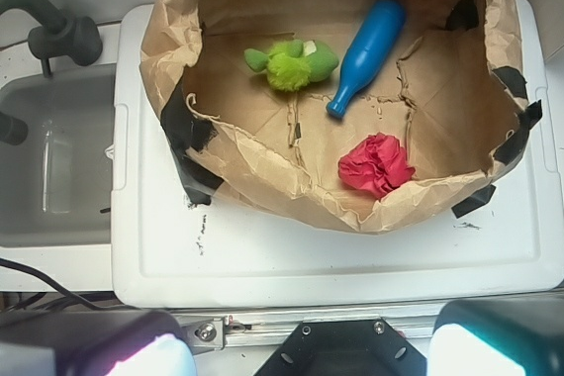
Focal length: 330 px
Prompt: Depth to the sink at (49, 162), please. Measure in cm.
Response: 32.1 cm

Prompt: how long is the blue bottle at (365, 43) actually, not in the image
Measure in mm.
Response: 118 mm

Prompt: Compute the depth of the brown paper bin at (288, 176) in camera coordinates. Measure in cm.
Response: 16.9 cm

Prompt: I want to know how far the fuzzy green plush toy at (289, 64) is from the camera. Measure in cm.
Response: 26.6 cm

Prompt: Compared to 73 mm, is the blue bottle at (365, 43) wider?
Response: nope

